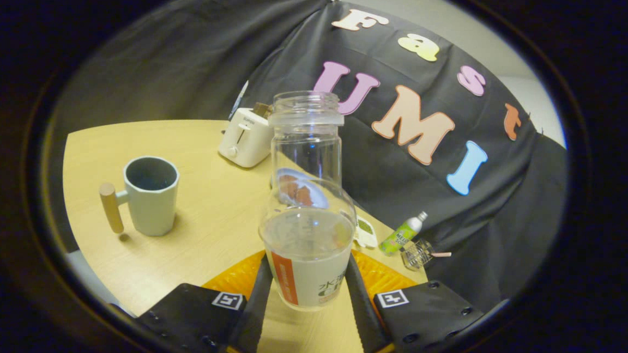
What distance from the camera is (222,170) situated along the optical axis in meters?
0.436

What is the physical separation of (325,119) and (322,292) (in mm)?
131

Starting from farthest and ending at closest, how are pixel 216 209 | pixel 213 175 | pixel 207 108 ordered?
pixel 207 108 → pixel 213 175 → pixel 216 209

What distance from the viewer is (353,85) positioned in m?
0.737

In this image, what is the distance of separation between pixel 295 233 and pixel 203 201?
0.302m

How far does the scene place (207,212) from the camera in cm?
28.8

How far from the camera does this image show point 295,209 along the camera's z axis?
0.306ft

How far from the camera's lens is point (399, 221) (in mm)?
795

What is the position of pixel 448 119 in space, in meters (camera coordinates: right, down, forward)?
(0.635, -0.314, 0.618)

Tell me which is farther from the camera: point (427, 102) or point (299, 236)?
point (427, 102)

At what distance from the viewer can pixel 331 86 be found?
77.8 cm

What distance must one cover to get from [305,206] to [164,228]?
231 mm

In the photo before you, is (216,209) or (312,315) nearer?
(312,315)

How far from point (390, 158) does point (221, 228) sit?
2.406 ft

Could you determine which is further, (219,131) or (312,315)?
(219,131)

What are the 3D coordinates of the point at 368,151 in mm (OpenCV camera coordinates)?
(252, -135, 788)

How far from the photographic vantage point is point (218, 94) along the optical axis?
28.87 inches

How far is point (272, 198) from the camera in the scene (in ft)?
0.328

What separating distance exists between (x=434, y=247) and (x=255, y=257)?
99.4cm

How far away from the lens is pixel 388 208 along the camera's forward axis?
0.808 m

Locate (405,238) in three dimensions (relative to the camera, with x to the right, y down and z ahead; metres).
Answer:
(0.265, 0.202, 0.437)

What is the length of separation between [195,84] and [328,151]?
0.836 metres

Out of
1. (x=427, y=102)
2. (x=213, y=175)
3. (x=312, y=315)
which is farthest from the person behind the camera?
(x=427, y=102)
